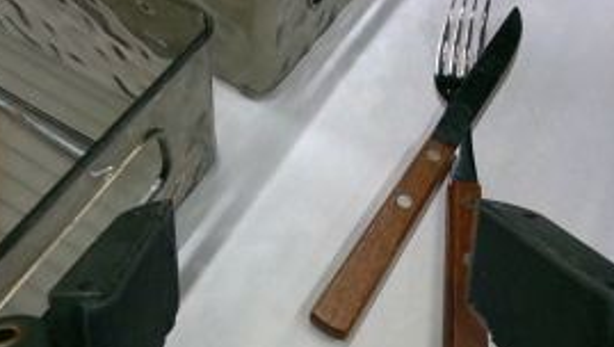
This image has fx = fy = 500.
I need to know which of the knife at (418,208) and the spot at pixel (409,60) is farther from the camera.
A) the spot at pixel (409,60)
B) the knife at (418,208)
A
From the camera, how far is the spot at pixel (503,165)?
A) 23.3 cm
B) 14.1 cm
A
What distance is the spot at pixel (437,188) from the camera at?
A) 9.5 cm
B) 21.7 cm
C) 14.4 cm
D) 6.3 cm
B
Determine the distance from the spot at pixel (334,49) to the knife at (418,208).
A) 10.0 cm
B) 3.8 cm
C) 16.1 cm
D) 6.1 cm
A
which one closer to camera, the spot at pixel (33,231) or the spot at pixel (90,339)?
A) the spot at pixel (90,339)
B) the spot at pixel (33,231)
A
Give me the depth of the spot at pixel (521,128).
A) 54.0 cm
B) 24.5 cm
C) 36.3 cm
B
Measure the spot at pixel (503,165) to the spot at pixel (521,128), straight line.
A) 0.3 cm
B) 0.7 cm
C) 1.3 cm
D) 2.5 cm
D
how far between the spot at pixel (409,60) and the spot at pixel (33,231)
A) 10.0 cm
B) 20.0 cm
B
